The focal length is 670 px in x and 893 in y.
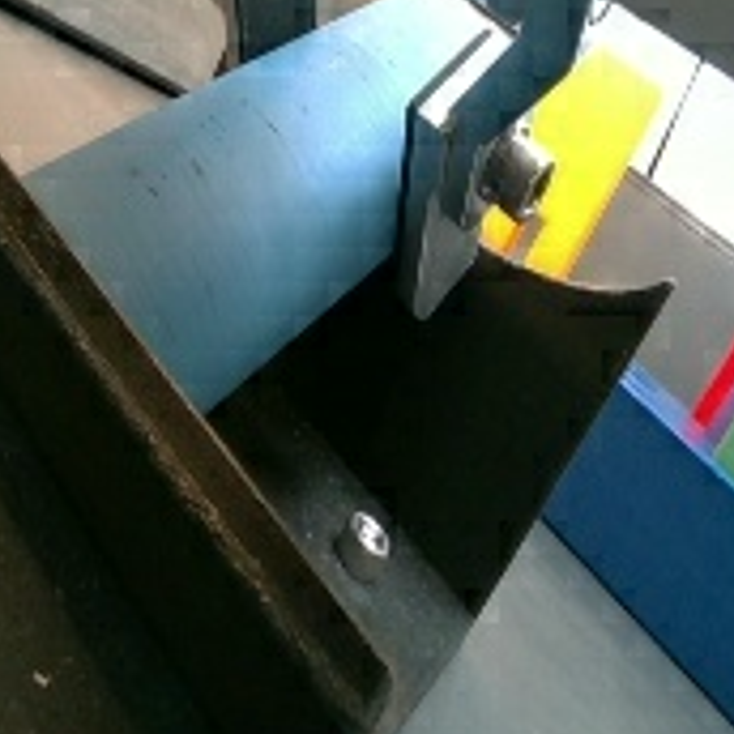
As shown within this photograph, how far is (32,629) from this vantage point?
3.34 inches

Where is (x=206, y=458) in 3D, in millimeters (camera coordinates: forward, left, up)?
(70, 17, -7)

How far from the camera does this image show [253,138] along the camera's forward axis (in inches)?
4.23

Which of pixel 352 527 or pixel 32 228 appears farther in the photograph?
pixel 352 527

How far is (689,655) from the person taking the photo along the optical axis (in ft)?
0.808

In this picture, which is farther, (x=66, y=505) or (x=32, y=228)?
(x=66, y=505)

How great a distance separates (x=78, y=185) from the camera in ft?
0.304

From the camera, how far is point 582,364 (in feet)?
0.465

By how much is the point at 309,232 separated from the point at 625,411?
18.3 cm

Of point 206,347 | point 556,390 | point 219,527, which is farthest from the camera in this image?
point 556,390

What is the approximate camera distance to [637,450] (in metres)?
0.253

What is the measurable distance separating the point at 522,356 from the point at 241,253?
7.1cm

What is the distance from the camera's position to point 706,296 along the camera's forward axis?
531 mm

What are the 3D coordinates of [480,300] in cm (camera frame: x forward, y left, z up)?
(15.0, -2.5, 1.1)

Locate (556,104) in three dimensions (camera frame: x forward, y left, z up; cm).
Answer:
(37.0, -10.5, 10.9)

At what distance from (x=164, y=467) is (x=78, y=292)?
0.063ft

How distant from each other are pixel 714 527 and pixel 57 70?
294mm

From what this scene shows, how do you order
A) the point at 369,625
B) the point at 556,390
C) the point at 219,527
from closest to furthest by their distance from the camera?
the point at 219,527, the point at 369,625, the point at 556,390

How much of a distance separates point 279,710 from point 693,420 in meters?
0.377

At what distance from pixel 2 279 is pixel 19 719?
4.0 centimetres

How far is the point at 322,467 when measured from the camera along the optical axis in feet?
0.514

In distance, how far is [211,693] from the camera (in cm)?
8.7
